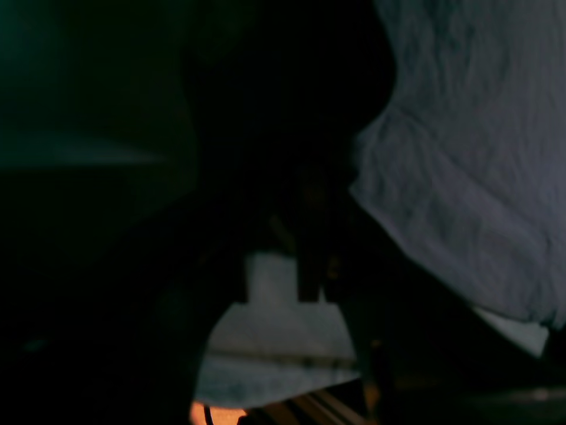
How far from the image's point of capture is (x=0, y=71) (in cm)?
7.6

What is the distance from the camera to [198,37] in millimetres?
102

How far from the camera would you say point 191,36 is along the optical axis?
3.97 inches

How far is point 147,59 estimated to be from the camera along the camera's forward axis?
0.307 feet

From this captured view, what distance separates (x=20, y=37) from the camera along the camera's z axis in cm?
7.9

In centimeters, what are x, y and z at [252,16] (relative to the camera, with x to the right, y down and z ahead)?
(-1.1, -6.8, 11.3)

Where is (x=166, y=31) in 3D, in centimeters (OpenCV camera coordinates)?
(-3.5, -5.4, 9.6)

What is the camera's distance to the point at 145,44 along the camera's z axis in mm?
93

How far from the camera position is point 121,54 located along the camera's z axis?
0.090 metres

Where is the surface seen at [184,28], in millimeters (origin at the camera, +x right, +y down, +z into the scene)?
(-30, -56, 99)

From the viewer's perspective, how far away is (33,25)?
0.080 metres

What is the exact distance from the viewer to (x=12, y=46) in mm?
78
